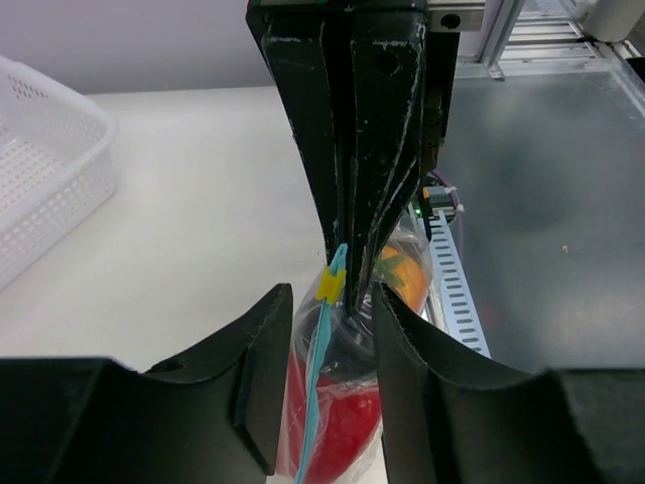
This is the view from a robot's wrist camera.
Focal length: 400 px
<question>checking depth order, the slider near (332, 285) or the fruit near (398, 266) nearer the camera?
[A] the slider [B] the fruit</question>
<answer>A</answer>
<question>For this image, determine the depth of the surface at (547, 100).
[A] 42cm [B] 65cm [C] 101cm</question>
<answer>B</answer>
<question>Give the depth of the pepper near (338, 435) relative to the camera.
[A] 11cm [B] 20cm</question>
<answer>B</answer>
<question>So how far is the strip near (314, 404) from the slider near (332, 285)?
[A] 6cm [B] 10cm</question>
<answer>A</answer>
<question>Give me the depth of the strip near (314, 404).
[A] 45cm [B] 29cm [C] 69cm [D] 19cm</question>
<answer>D</answer>
